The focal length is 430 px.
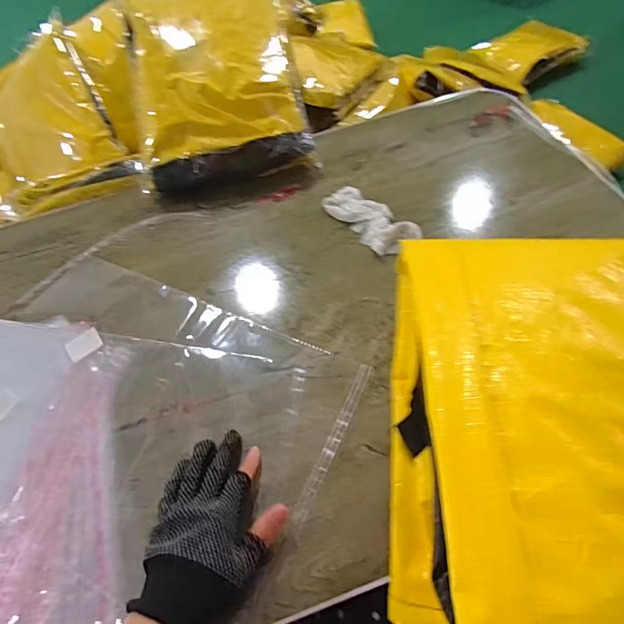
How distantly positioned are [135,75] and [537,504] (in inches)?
28.79

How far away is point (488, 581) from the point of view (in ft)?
0.774

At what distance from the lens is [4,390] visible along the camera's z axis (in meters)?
0.487

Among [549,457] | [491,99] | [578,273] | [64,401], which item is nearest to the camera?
[549,457]

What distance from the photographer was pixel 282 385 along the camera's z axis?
474mm

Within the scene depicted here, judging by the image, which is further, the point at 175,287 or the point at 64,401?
the point at 175,287

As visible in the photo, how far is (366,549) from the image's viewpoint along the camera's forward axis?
38.8 centimetres

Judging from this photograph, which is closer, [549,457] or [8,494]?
[549,457]

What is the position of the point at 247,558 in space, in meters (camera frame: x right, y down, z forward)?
(-0.053, 0.203, 0.353)

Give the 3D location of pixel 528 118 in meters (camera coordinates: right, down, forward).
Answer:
(0.343, -0.307, 0.704)

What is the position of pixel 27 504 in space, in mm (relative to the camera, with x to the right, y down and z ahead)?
(-283, 191, 417)

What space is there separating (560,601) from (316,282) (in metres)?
0.395

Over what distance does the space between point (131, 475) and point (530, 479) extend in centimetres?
36.1

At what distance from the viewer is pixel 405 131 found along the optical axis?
0.705m

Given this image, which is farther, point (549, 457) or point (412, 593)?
point (412, 593)

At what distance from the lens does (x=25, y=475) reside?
432 millimetres

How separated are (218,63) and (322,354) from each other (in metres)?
0.452

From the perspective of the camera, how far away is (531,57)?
1.520 meters

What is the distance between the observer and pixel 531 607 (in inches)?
9.00

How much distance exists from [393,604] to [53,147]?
2.872ft

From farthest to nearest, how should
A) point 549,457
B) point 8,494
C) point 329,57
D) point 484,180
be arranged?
point 329,57, point 484,180, point 8,494, point 549,457

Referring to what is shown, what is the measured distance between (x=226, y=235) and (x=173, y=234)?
78 millimetres

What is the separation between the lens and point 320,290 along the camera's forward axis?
21.51 inches
